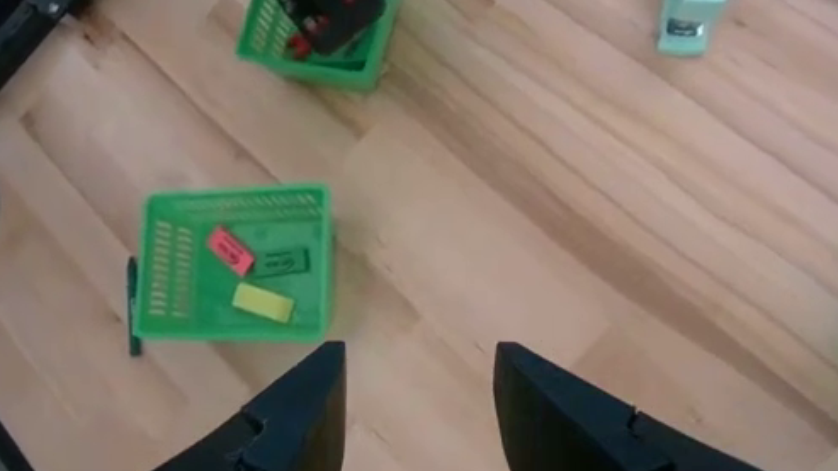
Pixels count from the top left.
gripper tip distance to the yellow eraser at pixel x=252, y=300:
35.9 centimeters
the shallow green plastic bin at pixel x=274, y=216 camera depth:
45.5 centimeters
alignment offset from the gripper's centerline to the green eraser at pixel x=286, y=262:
left: 8.1 centimeters / down: 9.9 centimeters
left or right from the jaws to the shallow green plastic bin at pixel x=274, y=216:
left
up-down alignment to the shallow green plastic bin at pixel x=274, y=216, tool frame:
down: 6.4 centimeters
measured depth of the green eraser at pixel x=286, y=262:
45.3 centimeters
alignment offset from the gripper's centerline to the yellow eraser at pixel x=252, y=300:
left: 10.9 centimeters / down: 12.7 centimeters
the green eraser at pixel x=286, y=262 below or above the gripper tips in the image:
above
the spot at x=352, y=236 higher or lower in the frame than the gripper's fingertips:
higher
